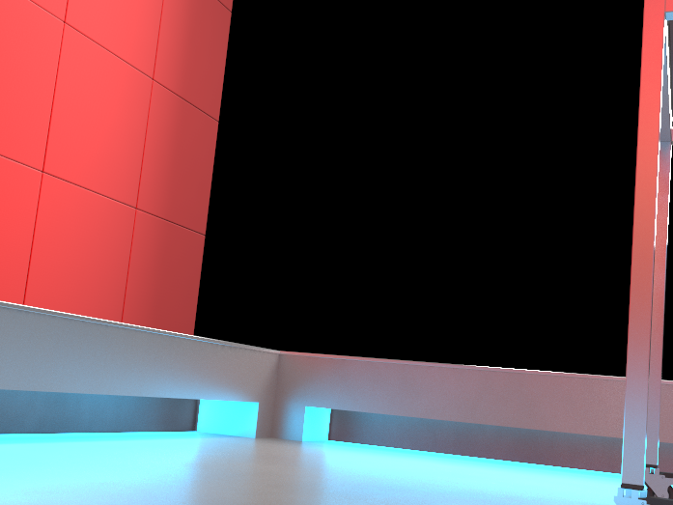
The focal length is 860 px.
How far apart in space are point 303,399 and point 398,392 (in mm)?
288

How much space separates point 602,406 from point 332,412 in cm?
85

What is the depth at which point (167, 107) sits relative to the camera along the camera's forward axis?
3.37 metres

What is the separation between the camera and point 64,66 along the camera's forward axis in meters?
2.82

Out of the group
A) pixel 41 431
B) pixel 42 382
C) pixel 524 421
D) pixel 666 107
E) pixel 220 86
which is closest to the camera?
pixel 666 107

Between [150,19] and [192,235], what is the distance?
86 centimetres

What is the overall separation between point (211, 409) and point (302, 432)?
0.27 meters

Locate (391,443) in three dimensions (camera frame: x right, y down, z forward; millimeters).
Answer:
(165, 574, 2550)

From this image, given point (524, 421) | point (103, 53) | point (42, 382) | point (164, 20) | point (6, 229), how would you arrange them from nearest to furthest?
point (42, 382) < point (524, 421) < point (6, 229) < point (103, 53) < point (164, 20)

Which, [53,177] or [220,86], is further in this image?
[220,86]

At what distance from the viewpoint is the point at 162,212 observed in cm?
335

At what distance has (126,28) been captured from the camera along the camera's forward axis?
3120 mm

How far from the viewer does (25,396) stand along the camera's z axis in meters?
1.85

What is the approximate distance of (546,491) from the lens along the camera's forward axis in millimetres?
1587

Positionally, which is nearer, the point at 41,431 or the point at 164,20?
the point at 41,431

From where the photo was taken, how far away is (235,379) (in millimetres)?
2279

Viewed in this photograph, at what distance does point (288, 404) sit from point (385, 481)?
39.1 inches

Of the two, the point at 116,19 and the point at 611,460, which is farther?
the point at 116,19

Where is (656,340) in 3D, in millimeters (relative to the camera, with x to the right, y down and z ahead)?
(559, 154, 1482)

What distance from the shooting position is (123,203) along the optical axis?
312 cm

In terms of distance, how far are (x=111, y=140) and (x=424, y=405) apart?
1.50 m

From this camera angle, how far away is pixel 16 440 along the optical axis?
65.3 inches

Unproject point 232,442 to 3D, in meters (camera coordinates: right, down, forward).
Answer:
(-0.26, 0.48, 2.14)
